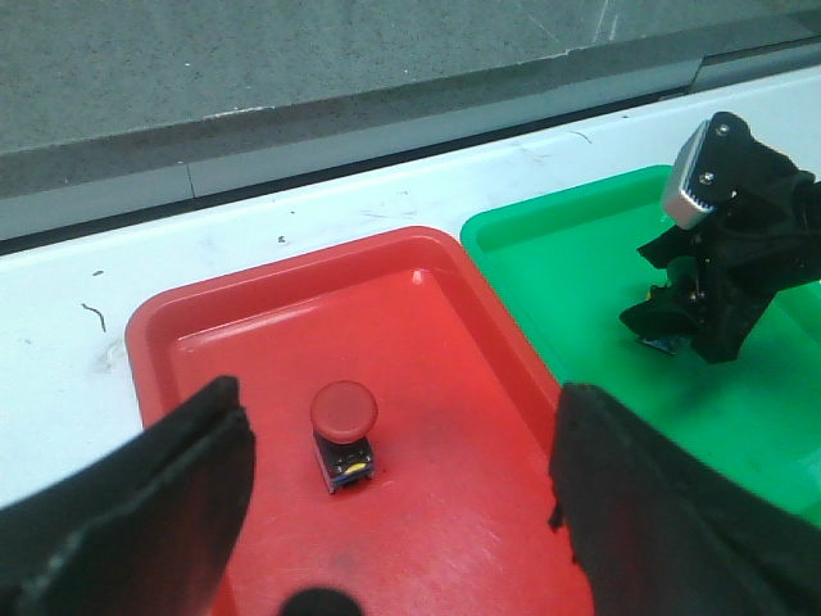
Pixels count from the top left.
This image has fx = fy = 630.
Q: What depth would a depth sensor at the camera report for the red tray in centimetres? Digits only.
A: 49.9
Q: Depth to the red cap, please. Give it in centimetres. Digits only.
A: 35.6
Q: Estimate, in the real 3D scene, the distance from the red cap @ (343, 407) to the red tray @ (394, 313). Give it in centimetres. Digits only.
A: 15.2
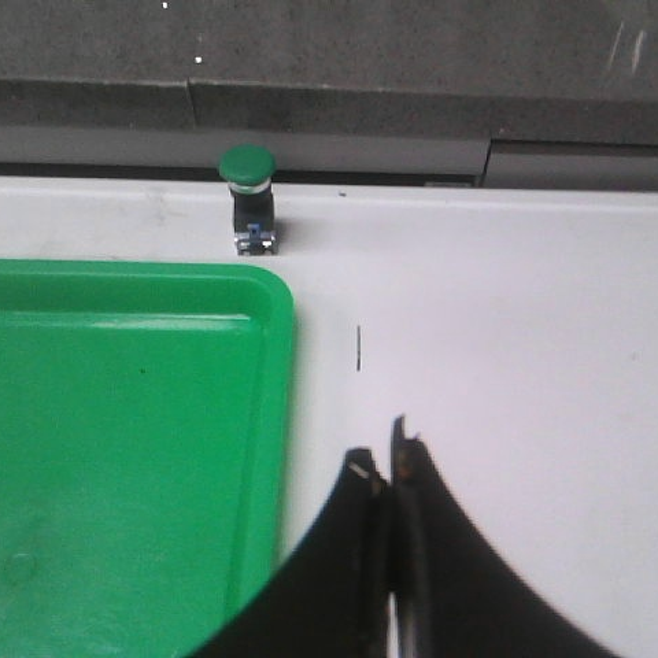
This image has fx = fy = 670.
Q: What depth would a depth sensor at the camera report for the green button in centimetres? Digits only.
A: 45.1
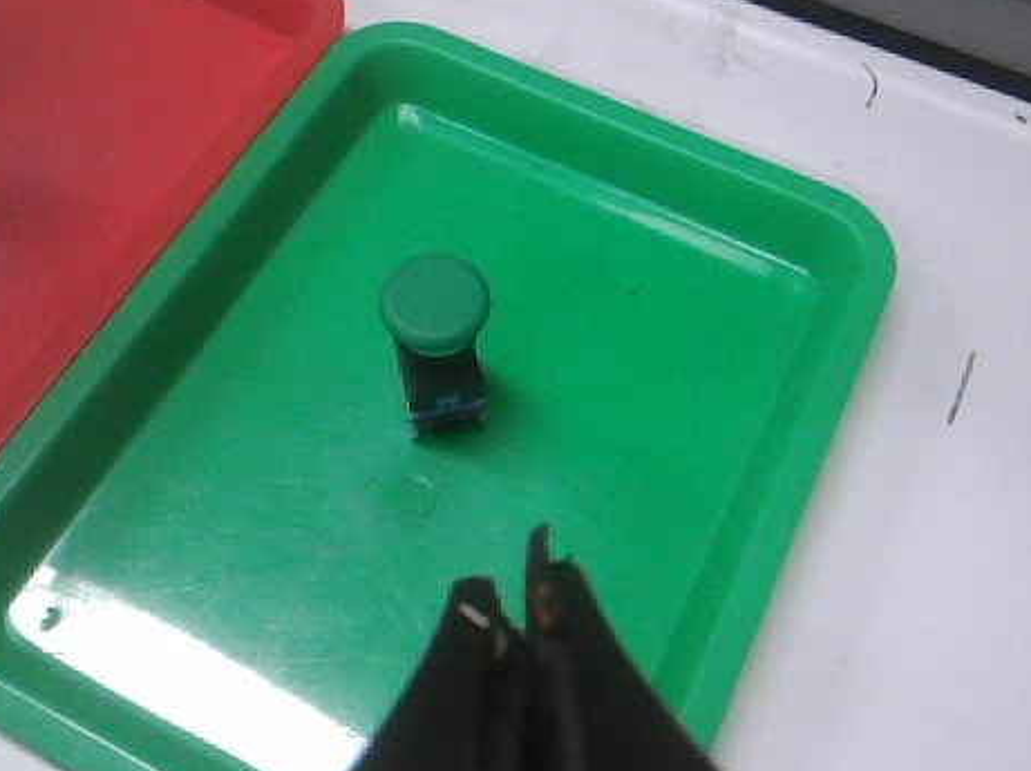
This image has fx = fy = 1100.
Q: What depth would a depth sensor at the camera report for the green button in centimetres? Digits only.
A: 37.0
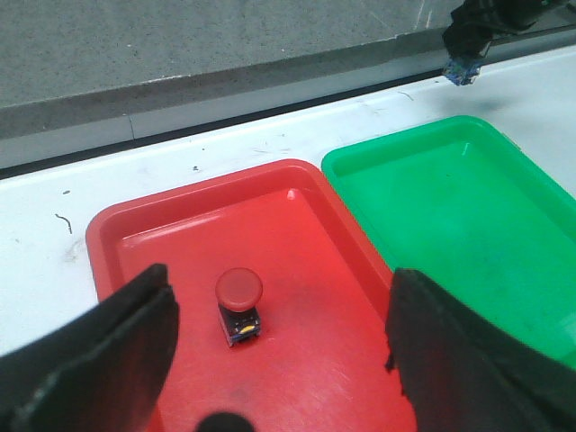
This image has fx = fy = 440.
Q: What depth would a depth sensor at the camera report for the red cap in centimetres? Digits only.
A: 35.6
